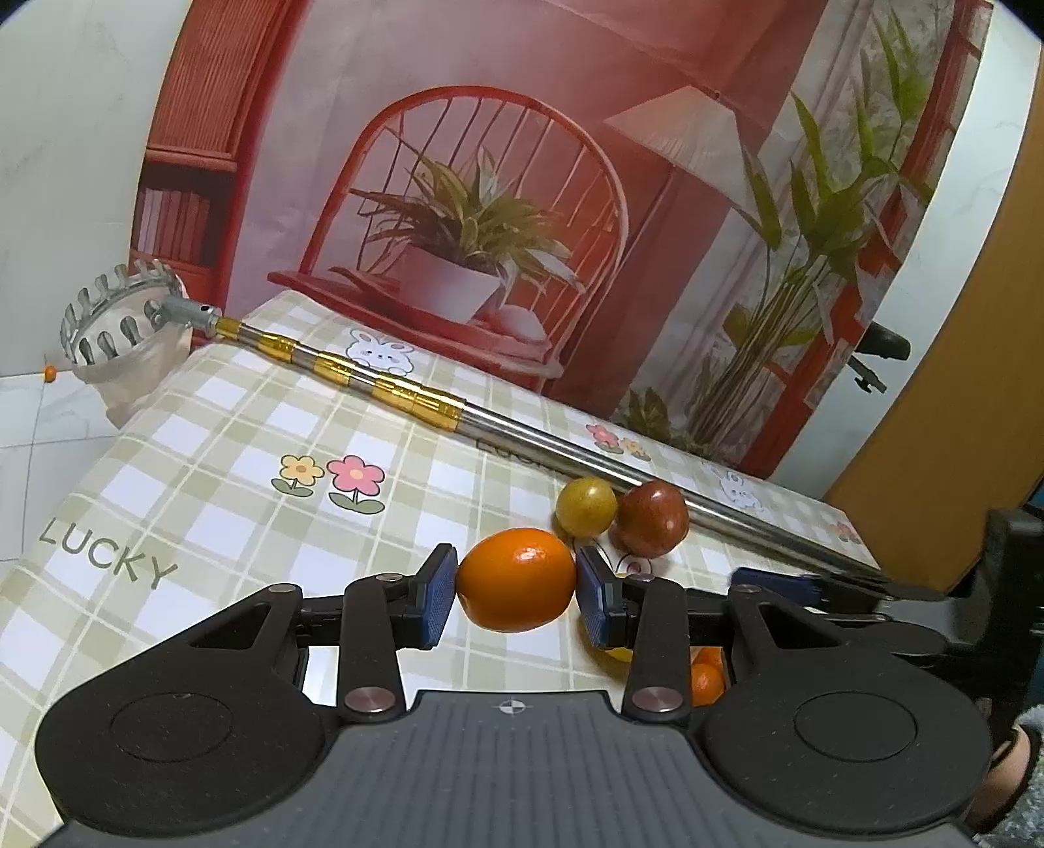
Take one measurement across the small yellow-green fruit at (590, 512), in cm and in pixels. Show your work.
Real size ≈ 4.3 cm
Edges: (562, 489), (608, 527)
Apparent size = √((608 - 562)² + (527 - 489)²) = 60 px
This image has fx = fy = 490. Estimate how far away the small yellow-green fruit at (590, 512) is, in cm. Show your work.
Depth = focal length · real size / apparent size = 490 · 4.3 / 60 = 35.1 cm
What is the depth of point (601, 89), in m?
0.484
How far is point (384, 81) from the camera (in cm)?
45.9
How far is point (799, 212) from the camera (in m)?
0.579
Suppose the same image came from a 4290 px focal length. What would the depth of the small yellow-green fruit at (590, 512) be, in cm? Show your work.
Depth = focal length · real size / apparent size = 4290 · 4.3 / 60 = 307.4 cm
